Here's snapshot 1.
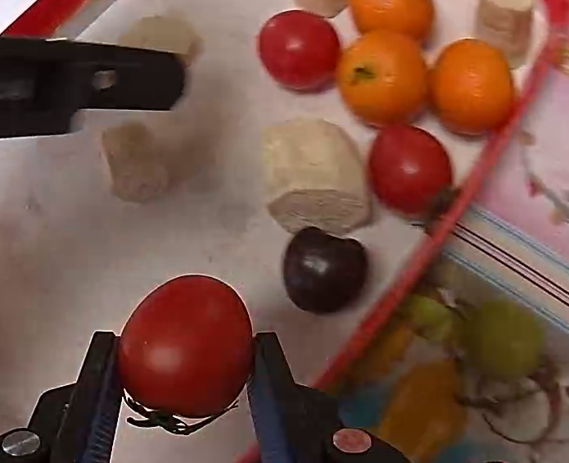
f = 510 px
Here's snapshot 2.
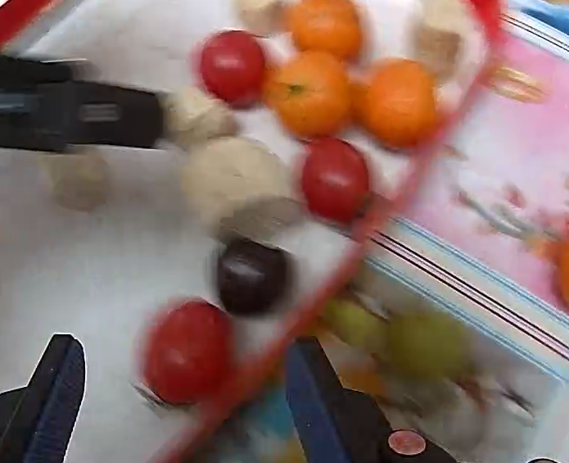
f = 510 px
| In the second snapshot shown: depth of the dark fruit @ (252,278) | 16 centimetres. |
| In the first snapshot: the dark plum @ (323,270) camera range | 16 centimetres. |
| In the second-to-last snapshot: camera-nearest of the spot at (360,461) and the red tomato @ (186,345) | The spot at (360,461). |
